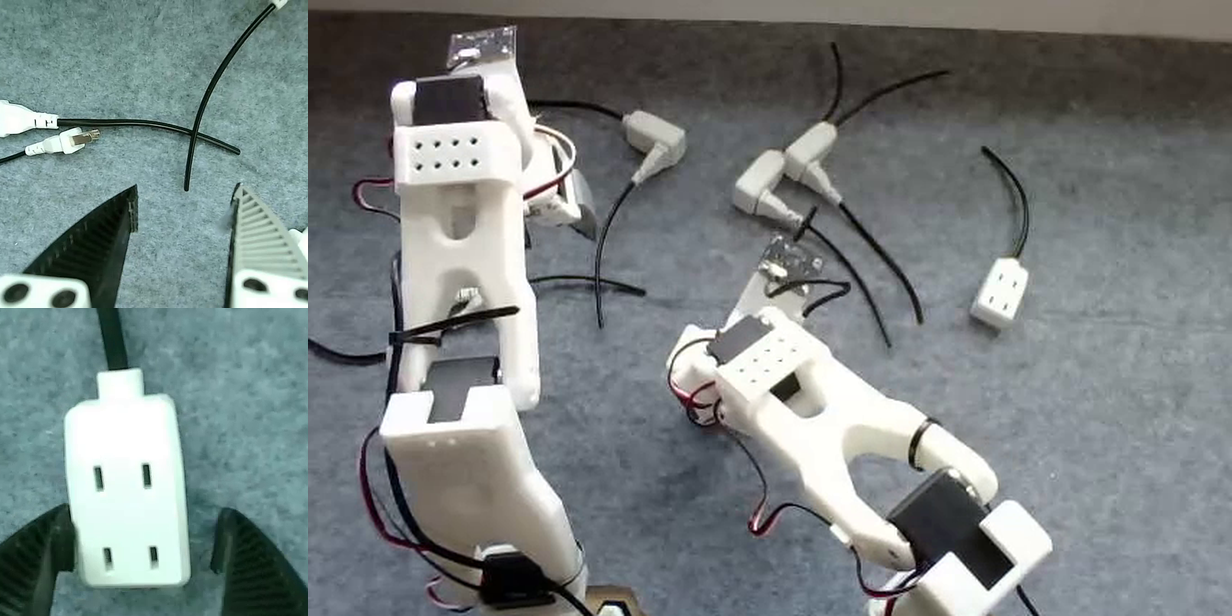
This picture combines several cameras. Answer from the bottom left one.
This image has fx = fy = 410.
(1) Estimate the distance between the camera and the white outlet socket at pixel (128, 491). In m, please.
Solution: 0.104 metres
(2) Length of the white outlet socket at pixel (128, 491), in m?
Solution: 0.057 metres
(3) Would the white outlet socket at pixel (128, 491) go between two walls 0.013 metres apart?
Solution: no
